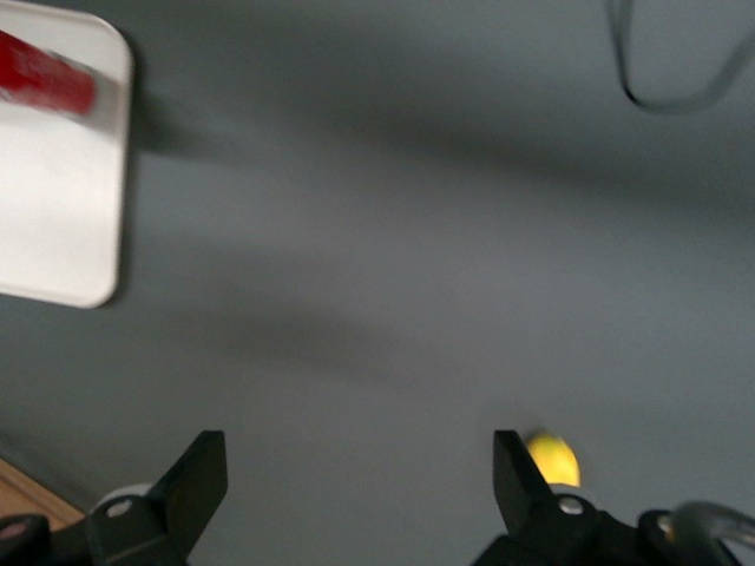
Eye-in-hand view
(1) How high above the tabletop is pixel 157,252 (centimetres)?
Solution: 0.0
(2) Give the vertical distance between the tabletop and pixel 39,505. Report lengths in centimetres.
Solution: 1.9
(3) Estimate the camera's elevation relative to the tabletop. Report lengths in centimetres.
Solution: 43.6
